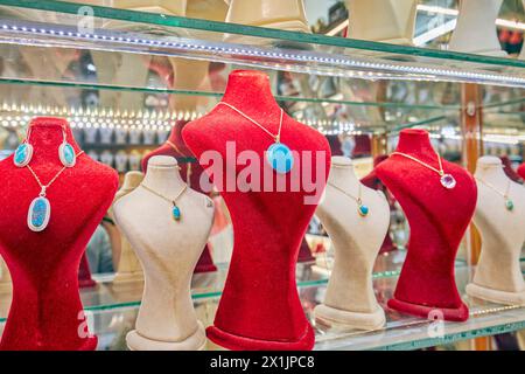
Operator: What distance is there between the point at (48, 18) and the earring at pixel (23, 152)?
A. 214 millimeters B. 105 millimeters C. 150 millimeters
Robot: C
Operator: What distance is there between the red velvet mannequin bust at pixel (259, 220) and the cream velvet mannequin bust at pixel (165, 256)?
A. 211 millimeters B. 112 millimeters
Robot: B
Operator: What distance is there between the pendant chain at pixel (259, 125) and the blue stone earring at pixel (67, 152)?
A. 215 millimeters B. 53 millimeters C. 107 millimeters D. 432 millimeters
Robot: A
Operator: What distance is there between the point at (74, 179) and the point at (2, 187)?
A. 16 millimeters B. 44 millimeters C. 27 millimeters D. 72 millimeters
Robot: D
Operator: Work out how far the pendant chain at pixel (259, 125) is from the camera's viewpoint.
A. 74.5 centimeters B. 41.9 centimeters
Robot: A
